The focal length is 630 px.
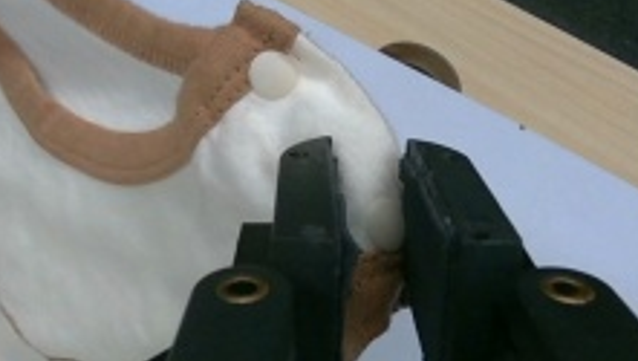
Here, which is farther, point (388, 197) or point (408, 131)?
point (408, 131)

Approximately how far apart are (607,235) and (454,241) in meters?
0.219

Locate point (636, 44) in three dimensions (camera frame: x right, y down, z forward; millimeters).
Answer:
(641, -274, 1252)

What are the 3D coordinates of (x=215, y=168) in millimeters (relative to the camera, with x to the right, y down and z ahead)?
(-19, -2, 117)

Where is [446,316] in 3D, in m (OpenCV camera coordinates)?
(0.016, 0.017, 0.078)

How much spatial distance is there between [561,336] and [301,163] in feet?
0.149

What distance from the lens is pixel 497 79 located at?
326mm

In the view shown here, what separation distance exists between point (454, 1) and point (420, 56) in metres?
0.047

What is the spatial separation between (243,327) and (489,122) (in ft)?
0.775

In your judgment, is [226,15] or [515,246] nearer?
[515,246]

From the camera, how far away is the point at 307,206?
3.23 inches

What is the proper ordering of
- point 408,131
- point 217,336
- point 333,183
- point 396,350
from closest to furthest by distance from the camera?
1. point 217,336
2. point 333,183
3. point 396,350
4. point 408,131

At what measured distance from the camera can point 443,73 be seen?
321 mm

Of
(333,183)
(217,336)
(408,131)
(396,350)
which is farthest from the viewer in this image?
(408,131)

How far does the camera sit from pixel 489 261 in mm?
74

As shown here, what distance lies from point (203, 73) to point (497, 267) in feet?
0.230

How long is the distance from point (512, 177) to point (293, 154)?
19.4cm

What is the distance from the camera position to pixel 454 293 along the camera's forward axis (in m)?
0.076

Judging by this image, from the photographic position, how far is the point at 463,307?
76 mm

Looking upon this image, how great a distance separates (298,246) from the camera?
74 mm

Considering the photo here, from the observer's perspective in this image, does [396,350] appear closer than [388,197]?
No

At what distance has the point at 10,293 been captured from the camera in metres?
0.209

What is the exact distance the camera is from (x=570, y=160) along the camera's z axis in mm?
279
